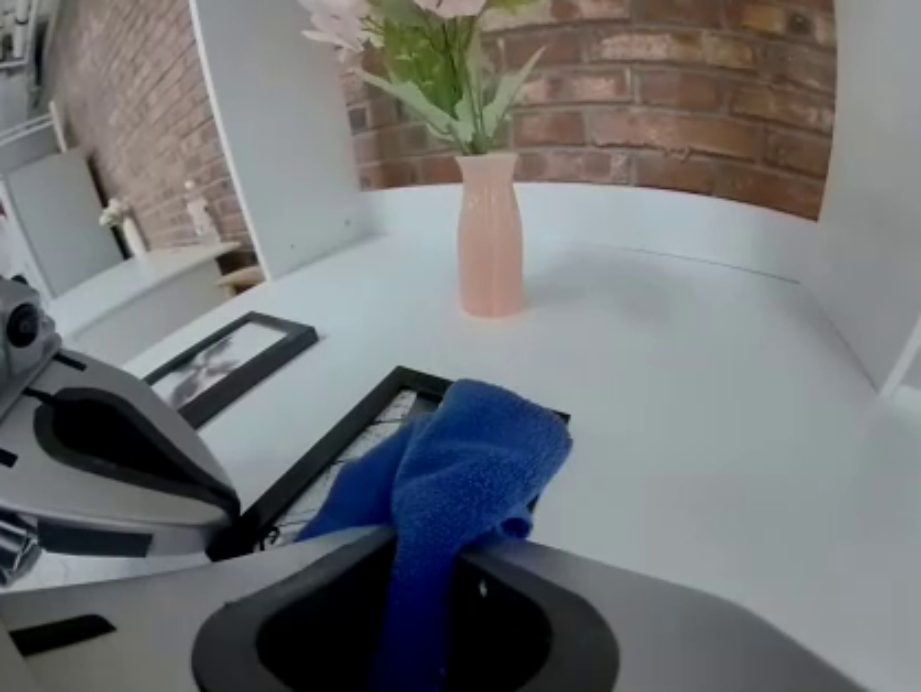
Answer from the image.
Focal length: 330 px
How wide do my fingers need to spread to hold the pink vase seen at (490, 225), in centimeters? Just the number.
4.9
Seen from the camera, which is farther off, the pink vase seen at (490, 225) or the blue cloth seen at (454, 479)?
pink vase
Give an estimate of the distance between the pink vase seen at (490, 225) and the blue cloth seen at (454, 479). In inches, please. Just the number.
8.1
